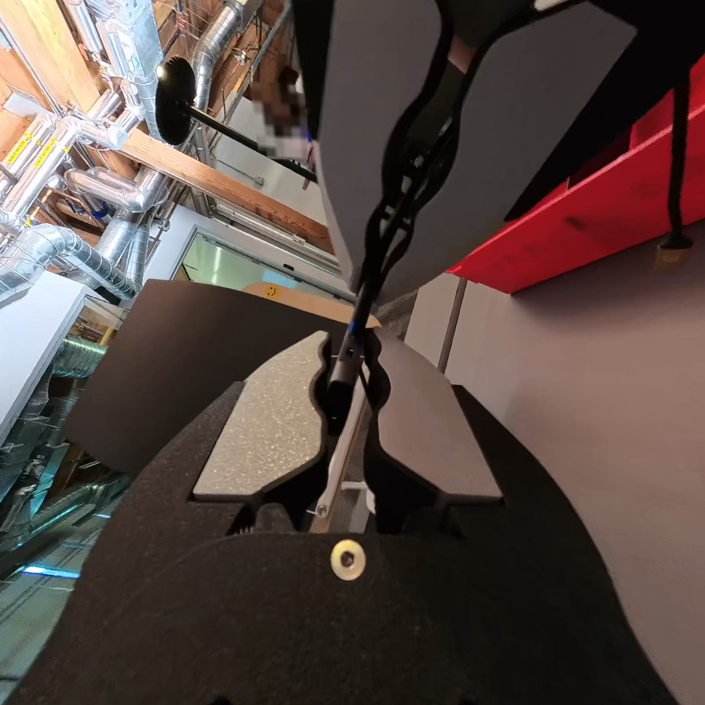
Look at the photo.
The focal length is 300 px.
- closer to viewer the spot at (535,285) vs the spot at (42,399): spot at (535,285)
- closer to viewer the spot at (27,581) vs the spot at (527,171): spot at (527,171)
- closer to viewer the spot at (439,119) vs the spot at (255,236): spot at (439,119)
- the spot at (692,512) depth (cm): 18.1
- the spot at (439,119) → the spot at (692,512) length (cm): 132.4
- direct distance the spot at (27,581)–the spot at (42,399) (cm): 276.8
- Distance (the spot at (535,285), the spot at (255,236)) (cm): 499.1
